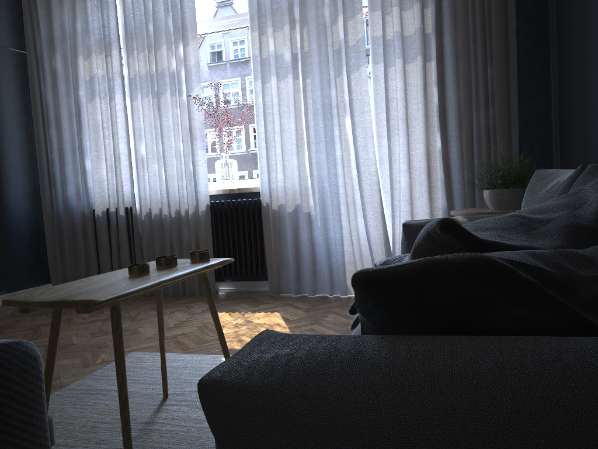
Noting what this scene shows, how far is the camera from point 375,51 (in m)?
3.58

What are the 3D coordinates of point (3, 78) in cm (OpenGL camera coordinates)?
(-253, 132, -443)

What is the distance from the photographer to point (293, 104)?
12.5ft

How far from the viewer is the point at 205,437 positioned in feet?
5.44

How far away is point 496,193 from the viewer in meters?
2.65

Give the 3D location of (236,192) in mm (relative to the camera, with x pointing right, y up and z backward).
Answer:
(-500, 324, -4125)

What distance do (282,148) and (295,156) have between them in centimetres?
11

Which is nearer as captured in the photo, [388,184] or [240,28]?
[388,184]

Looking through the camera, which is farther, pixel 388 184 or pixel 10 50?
pixel 10 50

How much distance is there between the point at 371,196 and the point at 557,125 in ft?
4.18

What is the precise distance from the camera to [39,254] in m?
4.73

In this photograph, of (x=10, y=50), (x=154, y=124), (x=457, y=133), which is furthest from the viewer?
(x=10, y=50)

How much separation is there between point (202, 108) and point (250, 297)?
1472 millimetres

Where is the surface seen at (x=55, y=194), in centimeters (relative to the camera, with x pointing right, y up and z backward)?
(-213, 33, -453)

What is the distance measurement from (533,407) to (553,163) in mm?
3459

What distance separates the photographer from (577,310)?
2.17ft

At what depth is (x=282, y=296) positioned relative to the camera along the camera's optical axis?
391 cm

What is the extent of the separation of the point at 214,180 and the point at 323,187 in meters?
1.15

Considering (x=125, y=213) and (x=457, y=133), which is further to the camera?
(x=125, y=213)

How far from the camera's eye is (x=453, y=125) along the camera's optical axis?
3.47 meters

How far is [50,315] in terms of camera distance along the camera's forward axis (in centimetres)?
375

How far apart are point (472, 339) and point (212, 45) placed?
14.0ft

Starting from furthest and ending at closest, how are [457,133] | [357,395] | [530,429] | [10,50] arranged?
[10,50], [457,133], [357,395], [530,429]
